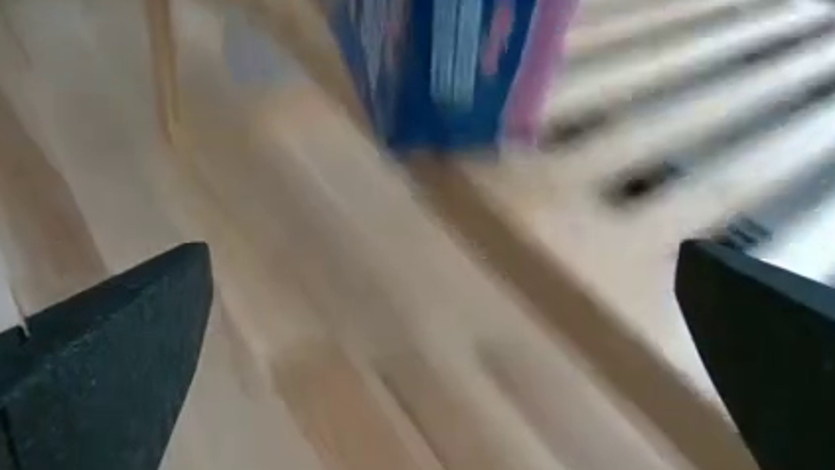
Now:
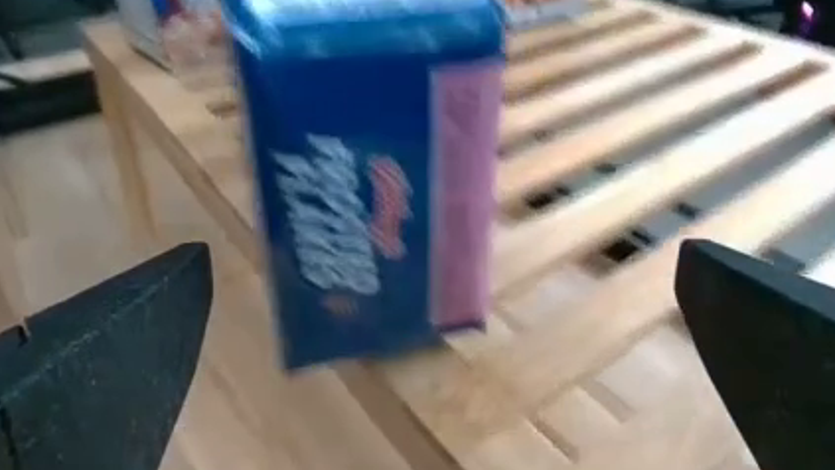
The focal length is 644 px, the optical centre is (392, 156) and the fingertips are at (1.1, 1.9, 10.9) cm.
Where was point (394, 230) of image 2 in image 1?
[496, 54]
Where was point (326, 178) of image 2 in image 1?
[463, 2]
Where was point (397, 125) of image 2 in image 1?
out of view
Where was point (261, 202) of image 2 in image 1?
[409, 15]
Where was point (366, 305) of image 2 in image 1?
[460, 104]
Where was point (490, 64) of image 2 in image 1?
out of view
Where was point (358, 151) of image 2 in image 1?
out of view
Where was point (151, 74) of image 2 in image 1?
out of view
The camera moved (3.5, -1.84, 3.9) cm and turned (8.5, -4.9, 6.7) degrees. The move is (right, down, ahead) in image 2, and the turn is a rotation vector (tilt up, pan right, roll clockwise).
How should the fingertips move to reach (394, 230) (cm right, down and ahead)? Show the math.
In image 1: (496, 54)
Lens distortion: small
With the camera's turn undone = (496, 54) rotated by (-8.5, 4.9, -6.7) degrees = (544, 135)
Shift in x = 544 - 394 = 150 px
Pixels from centre = 544 - 392 = 152 px
Depth = (focal length · move right - pixels from centre · move ahead) / shift = (644 · 3.5 - 152 · 3.9) / 150 = (2254 - 592.8) / 150 = 1661.2 / 150 = 11.1 cm
Right of the camera = (x - centre x) · depth / focal length = (394 - 392) · 11.1 / 644 = 0.0 cm
Down from the camera = (y - centre y) · depth / focal length = (230 - 156) · 11.1 / 644 = 1.3 cm
Offset = (right, down, depth) - fingertips = (0.0, 1.3, 11.1) - (1.1, 1.9, 10.9) = (-1.1, -0.6, 0.2) cm
If I closed now, would that point be between the fingertips? yes
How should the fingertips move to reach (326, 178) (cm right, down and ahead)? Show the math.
In image 1: (463, 2)
Lens distortion: small
With the camera's turn undone = (463, 2) rotated by (-8.5, 4.9, -6.7) degrees = (504, 89)
Shift in x = 504 - 326 = 178 px
Pixels from centre = 504 - 392 = 112 px
Depth = (focal length · move right - pixels from centre · move ahead) / shift = (644 · 3.5 - 112 · 3.9) / 178 = (2254 - 436.8) / 178 = 1817.2 / 178 = 10.2 cm
Right of the camera = (x - centre x) · depth / focal length = (326 - 392) · 10.2 / 644 = -1.0 cm
Down from the camera = (y - centre y) · depth / focal length = (178 - 156) · 10.2 / 644 = 0.3 cm
Offset = (right, down, depth) - fingertips = (-1.0, 0.3, 10.2) - (1.1, 1.9, 10.9) = (-2.1, -1.6, -0.7) cm
If I closed now, would that point be between the fingertips? maybe
